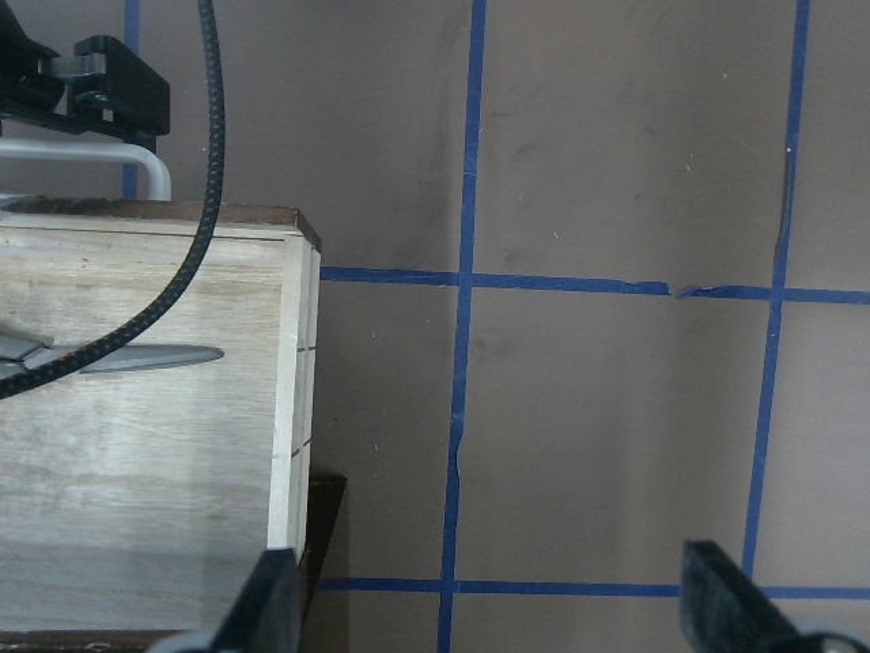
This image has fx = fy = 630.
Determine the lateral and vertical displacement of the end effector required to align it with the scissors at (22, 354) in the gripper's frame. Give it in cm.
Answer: left: 23.6, up: 2.5
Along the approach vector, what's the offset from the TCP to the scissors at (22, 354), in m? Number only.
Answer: 0.178
